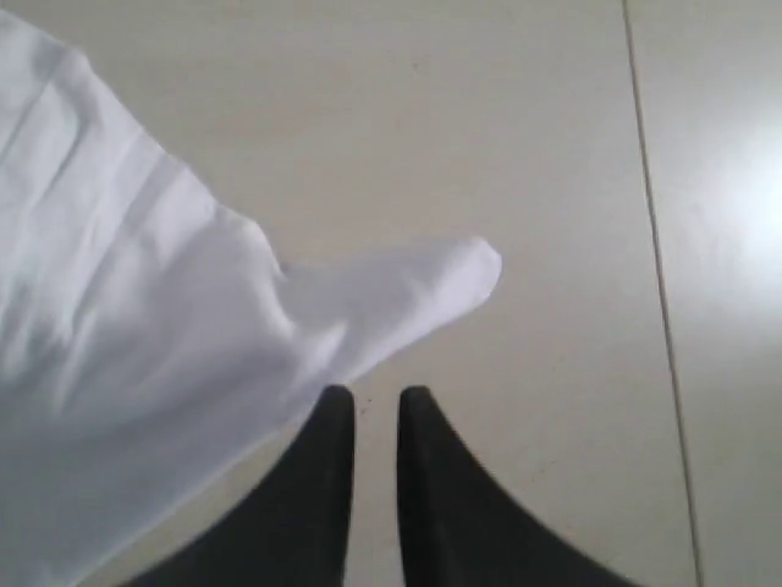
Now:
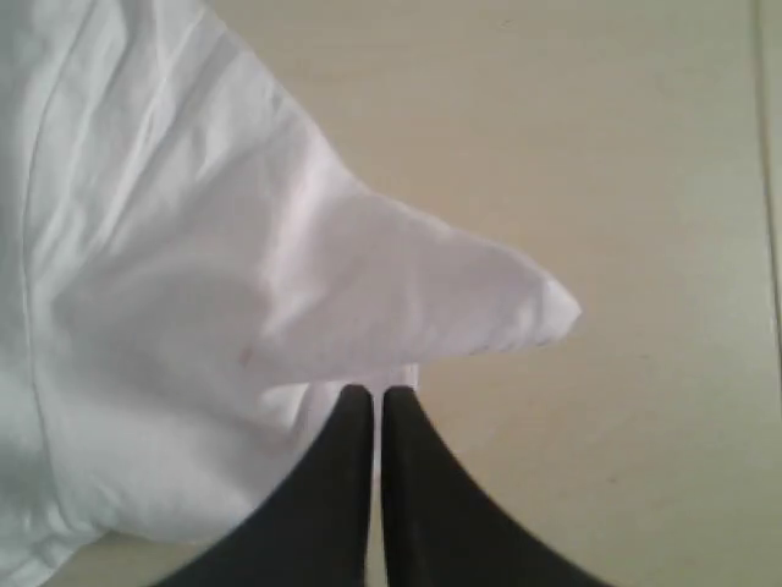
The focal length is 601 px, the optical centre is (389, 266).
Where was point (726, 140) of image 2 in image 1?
[625, 164]
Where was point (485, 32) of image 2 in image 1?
[415, 77]
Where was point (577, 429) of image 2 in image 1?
[511, 442]
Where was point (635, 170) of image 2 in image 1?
[552, 199]
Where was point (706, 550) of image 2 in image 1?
[617, 526]
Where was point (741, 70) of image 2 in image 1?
[636, 97]
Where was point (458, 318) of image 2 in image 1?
[404, 357]
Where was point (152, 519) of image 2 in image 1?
out of view
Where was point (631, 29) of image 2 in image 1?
[544, 66]
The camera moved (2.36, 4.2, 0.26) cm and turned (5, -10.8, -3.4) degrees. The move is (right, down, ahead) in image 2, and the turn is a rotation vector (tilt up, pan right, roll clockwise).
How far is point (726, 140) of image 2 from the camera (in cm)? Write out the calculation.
In image 1: (625, 164)
Lens distortion: small
Without the rotation = (625, 164) rotated by (-5, 10.8, 3.4) degrees = (769, 229)
Disparity in y = 229 - 140 = 89 px
Pixels from centre = 229 - 266 = -37 px
Depth = (focal length · move down - pixels from centre · move ahead) / disparity = (601 · 4.2 - (-37) · 0.26) / 89 = (2524.2 - (-9.62)) / 89 = 2533.82 / 89 = 28.5 cm
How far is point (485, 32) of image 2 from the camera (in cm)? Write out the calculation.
In image 1: (415, 77)
Lens distortion: small
Without the rotation = (415, 77) rotated by (-5, 10.8, 3.4) degrees = (539, 134)
Disparity in y = 134 - 32 = 102 px
Pixels from centre = 134 - 266 = -132 px
Depth = (focal length · move down - pixels from centre · move ahead) / disparity = (601 · 4.2 - (-132) · 0.26) / 102 = (2524.2 - (-34.32)) / 102 = 2558.52 / 102 = 25.1 cm
